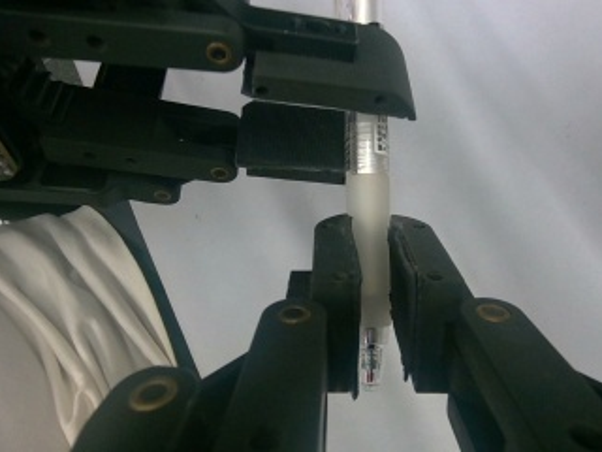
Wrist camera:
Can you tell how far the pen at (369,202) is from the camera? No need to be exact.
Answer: 9 cm.
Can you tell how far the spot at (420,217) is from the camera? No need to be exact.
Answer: 19 cm.
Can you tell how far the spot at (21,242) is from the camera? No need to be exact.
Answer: 28 cm.
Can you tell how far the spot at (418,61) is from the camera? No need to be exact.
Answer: 20 cm.
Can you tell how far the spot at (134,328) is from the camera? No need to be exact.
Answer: 25 cm.
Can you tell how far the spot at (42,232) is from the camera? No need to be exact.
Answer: 28 cm.
